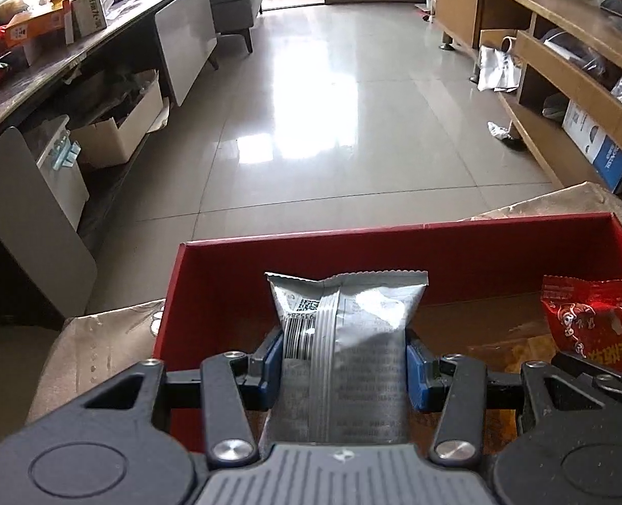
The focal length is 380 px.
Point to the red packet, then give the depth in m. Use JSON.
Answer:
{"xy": [600, 329], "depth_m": 0.136}

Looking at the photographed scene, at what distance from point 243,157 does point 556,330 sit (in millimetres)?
853

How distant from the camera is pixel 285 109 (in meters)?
1.058

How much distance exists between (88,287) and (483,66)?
1011 millimetres

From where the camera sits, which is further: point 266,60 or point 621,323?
point 266,60

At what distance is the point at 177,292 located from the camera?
0.643ft

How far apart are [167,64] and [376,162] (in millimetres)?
582

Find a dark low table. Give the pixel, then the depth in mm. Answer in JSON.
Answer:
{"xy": [59, 53], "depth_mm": 501}

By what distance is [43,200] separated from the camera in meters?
0.400

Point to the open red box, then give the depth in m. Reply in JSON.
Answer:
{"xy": [391, 246], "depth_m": 0.212}

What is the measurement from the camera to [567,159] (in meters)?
0.594

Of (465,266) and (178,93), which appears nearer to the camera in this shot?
(465,266)

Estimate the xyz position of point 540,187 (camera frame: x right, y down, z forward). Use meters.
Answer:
(0.508, -0.146, 0.727)

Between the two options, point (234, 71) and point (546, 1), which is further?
point (234, 71)

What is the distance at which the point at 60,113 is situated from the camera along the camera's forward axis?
1.921 ft

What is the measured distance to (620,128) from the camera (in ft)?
1.263

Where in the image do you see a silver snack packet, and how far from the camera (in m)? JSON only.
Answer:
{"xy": [348, 333], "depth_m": 0.136}

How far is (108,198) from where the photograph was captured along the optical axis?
623 mm

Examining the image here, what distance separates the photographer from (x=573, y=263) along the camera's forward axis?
0.217m

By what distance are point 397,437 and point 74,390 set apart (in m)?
0.237

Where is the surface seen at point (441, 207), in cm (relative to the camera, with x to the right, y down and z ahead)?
(25.8, -9.0, 71.8)
